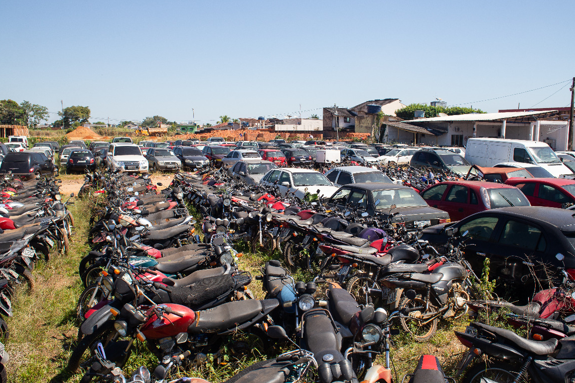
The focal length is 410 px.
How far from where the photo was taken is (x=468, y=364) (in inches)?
145

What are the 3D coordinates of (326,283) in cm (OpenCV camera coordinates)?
(51, 120, 534)

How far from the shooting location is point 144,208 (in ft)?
28.9

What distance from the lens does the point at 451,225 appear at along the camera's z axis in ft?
23.0

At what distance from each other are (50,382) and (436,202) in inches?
326

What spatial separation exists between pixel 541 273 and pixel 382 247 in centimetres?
219

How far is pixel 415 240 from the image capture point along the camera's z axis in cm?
637

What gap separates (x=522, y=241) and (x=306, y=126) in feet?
221

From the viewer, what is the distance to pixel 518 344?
336 cm

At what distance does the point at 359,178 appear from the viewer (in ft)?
38.2

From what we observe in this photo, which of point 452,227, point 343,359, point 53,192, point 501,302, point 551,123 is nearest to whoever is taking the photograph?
point 343,359

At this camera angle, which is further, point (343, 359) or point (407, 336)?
point (407, 336)

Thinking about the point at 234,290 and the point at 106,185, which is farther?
the point at 106,185

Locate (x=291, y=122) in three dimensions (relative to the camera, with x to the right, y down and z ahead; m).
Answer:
(0.72, -12.82, 75.61)

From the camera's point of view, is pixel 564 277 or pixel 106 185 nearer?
pixel 564 277

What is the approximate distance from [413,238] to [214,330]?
3.63 m

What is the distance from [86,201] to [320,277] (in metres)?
11.4

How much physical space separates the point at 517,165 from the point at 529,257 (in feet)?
42.4

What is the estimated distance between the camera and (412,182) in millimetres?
14783

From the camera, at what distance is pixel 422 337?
5068 mm

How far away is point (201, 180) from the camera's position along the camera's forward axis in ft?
49.4

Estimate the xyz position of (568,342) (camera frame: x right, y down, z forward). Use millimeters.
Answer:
(2364, 1271, 3382)

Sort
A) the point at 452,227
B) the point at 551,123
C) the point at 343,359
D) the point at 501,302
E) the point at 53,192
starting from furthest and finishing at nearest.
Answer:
the point at 551,123 > the point at 53,192 > the point at 452,227 > the point at 501,302 > the point at 343,359
